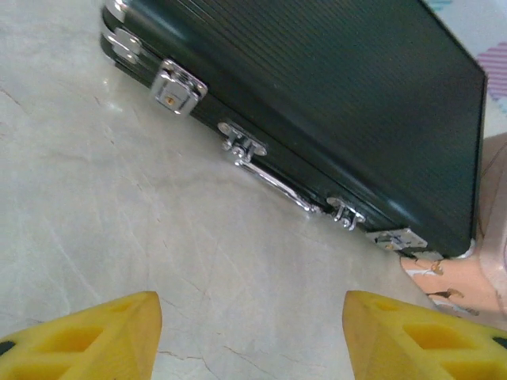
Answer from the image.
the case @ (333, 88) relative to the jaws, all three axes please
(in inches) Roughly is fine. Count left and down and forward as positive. -2, -2, 5
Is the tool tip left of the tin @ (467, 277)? Yes.
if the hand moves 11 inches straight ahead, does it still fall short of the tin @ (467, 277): No.
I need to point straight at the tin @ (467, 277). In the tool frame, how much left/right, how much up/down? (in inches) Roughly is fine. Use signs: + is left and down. -7, 4
